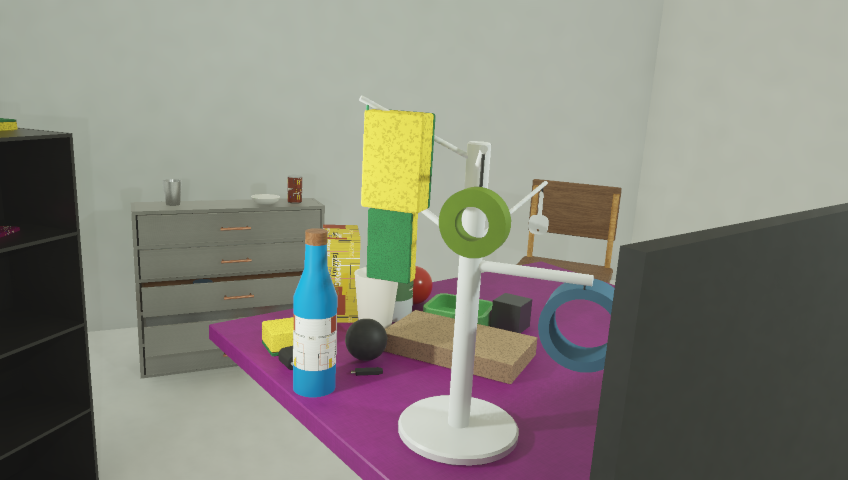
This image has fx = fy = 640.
camera to the cup at pixel [375, 298] distance pls
Roughly is fine. Say it as you would aloud.
one hundred eight centimetres
Could you tell me how far apart the cup at pixel [375, 298] and the sponge at pixel [397, 160] really are? Roughly is fine. Say it as you would aloud.
forty-four centimetres
Tell me if the sponge at pixel [397, 160] is nearer to the camera than 130 centimetres. Return a boolean.
true
How far is the bottle at pixel [315, 321] from where the picture was taken? Roughly is fine. Say it as you would aloud.
eighty-six centimetres
Would you say the spot at [674, 7] or the spot at [420, 289] is farther from the camera?
the spot at [674, 7]
distance from camera to the spot at [331, 33]? Roughly is fine. Say it as you would aloud.
three hundred twenty-nine centimetres
The spot at [809, 218] or the spot at [473, 421]: which one is nearer the camera?
the spot at [809, 218]
